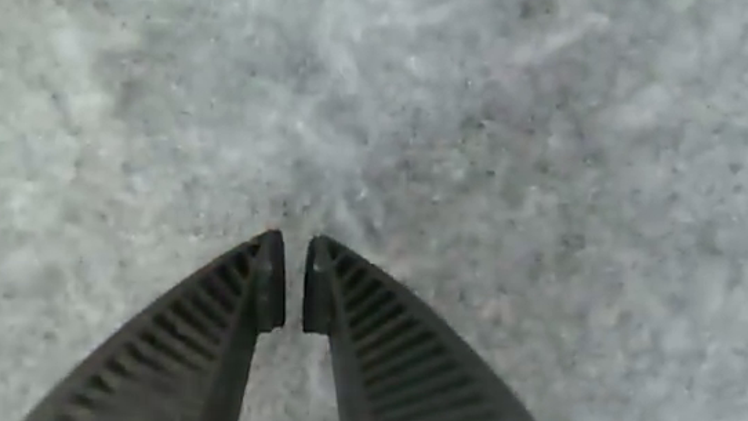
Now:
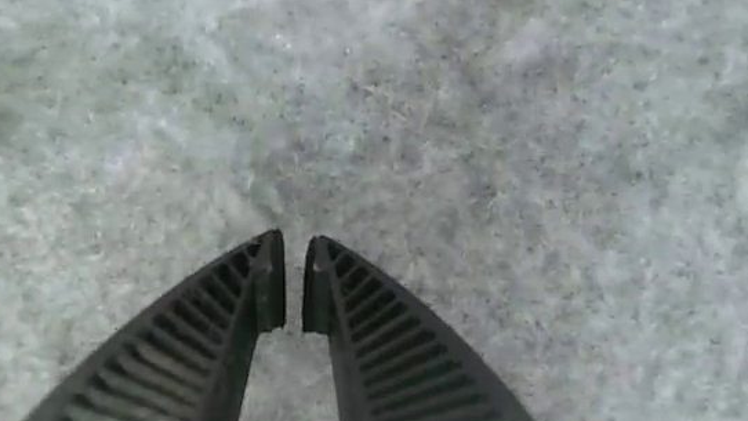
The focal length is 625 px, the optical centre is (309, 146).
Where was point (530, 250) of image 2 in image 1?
[606, 307]
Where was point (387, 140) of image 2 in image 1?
[491, 175]
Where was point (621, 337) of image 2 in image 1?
[673, 404]
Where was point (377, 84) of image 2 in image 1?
[491, 121]
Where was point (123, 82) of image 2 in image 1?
[252, 73]
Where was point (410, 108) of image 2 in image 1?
[519, 149]
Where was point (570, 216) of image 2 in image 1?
[649, 279]
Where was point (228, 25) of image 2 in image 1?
[367, 38]
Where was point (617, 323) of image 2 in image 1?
[672, 390]
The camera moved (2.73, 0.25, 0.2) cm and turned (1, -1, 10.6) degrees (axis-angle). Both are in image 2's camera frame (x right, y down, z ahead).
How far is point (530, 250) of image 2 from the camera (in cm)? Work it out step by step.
Same point in image 1: (606, 307)
Lens distortion: small
Corrected for the turn = (606, 307) rotated by (-1, 1, -10.6) degrees = (647, 261)
Parallax in x = 647 - 530 = 117 px
Pixels from centre = 647 - 309 = 338 px
Depth = (focal length * move right - pixels from centre * move ahead) / parallax = (625 * 2.73 - 338 * 0.2) / 117 = (1706.25 - 67.6) / 117 = 1638.65 / 117 = 14.0 cm
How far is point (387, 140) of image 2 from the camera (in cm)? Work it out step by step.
Same point in image 1: (491, 175)
Lens distortion: small
Corrected for the turn = (491, 175) rotated by (-1, 1, -10.6) degrees = (506, 151)
Parallax in x = 506 - 387 = 119 px
Pixels from centre = 506 - 309 = 197 px
Depth = (focal length * move right - pixels from centre * move ahead) / parallax = (625 * 2.73 - 197 * 0.2) / 119 = (1706.25 - 39.4) / 119 = 1666.85 / 119 = 14.0 cm
